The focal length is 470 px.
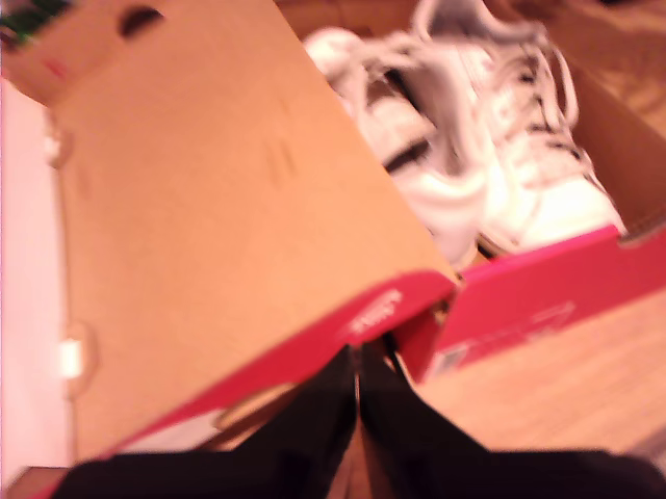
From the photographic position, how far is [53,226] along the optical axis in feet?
1.023

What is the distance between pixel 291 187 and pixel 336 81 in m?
0.119

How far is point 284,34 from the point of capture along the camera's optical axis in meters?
0.302

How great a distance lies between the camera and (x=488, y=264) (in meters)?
0.187

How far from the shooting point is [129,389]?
0.233 m

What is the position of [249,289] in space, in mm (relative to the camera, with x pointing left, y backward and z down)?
(46, -227, 15)

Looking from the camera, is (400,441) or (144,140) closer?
(400,441)

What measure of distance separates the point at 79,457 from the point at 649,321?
1.135ft

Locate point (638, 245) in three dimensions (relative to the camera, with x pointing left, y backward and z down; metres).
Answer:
(-0.139, -0.225, -0.006)

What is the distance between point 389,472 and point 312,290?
0.433 ft

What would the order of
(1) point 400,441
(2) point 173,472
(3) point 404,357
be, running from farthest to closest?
(3) point 404,357
(1) point 400,441
(2) point 173,472

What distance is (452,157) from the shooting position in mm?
316

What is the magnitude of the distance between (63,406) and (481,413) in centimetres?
22.5

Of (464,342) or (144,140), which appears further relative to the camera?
(144,140)

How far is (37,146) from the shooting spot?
350 millimetres

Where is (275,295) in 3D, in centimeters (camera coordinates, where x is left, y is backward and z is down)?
(3.2, -21.9, 1.7)

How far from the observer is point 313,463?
0.239 ft

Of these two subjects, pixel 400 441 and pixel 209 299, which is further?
pixel 209 299

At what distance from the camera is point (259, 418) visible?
0.235 metres

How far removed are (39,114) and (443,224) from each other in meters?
0.333

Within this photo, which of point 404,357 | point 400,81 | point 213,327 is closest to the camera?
point 213,327

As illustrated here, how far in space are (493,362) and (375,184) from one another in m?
0.144

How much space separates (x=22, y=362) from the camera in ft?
0.788
